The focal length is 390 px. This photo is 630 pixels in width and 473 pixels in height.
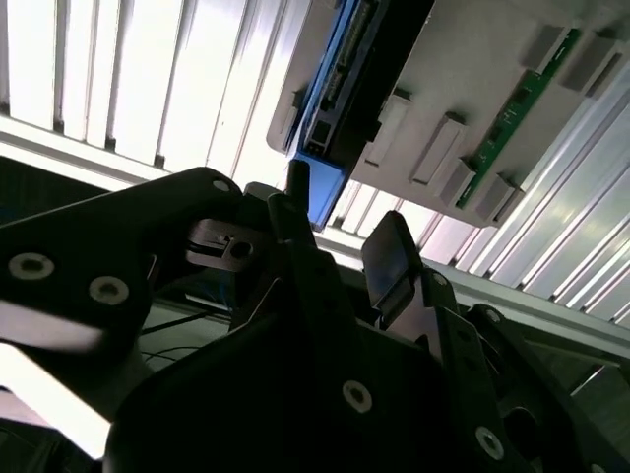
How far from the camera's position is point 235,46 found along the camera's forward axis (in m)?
0.273

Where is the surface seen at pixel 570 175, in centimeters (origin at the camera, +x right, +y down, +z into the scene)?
(21.3, -4.9, 32.1)

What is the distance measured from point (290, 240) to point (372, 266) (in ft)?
0.182

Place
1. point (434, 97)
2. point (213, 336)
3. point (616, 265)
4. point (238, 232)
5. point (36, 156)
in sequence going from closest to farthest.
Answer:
point (238, 232), point (434, 97), point (36, 156), point (616, 265), point (213, 336)

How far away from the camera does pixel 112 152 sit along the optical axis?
317 millimetres

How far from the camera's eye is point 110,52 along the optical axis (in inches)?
10.89

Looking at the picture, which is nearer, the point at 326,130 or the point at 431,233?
the point at 326,130

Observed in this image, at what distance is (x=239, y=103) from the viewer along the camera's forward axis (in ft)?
0.967

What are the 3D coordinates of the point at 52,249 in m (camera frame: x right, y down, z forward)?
(-0.046, 0.003, 0.068)

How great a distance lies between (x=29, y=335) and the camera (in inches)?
2.45

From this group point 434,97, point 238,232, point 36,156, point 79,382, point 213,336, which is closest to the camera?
point 79,382

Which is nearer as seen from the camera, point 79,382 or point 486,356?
point 79,382

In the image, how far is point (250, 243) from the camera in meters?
0.106

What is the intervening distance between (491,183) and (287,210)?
0.833 feet

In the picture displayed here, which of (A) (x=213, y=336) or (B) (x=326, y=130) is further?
(A) (x=213, y=336)

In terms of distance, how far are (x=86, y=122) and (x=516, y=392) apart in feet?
1.105

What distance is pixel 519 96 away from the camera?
27.1cm

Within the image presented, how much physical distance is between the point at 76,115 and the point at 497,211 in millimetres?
338

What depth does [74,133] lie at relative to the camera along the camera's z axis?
30.8 centimetres

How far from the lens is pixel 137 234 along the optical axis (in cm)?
8.0

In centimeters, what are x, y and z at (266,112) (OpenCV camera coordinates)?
(-3.7, -9.3, 29.8)

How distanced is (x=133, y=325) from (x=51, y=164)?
324mm
